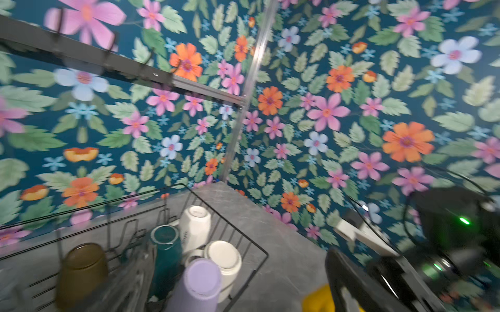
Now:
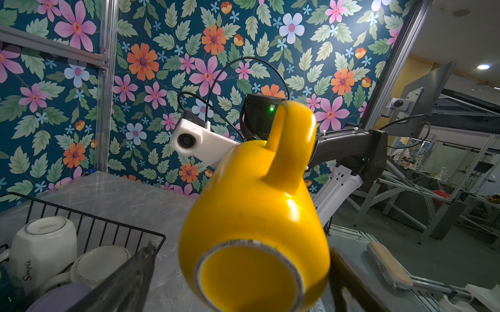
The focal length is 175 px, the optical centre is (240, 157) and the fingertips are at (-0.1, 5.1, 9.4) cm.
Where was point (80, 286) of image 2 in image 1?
[214, 265]
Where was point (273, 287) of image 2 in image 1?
out of view
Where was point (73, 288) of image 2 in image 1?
[212, 265]
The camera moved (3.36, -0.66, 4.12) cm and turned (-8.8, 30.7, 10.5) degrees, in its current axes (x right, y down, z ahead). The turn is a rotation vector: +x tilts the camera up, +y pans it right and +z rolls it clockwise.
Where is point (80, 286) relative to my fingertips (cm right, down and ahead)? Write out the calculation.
Match in image 1: (214, 265)
Lens distortion: small
With the camera's turn undone = (214, 265) rotated by (8.8, -30.7, -10.5) degrees = (130, 262)
Parallax in x = 130 - 80 = 50 px
Pixels from centre = 130 - 240 = -110 px
Depth = (focal length * move right - pixels from centre * move ahead) / parallax = (175 * 3.36 - (-110) * 4.12) / 50 = (588 - (-453.2)) / 50 = 1041.2 / 50 = 20.8 cm
Right of the camera ~ -19.0 cm
Down from the camera ~ 14.4 cm
Offset = (right, down, depth) - fingertips = (-19.0, 14.4, 20.8) - (-0.1, 5.1, 9.4) = (-18.9, 9.3, 11.4) cm
Would the fingertips close on that exact spot? no
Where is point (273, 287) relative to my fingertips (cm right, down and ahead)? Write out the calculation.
Match in image 1: out of view, so can't triangulate
Depth by eye ~ 7.7 cm
Right of the camera ~ 1.5 cm
Down from the camera ~ 5.4 cm
Offset = (right, down, depth) - fingertips = (1.5, 5.4, 7.7) - (-0.1, 5.1, 9.4) = (1.6, 0.3, -1.7) cm
Would the fingertips close on that exact spot? yes
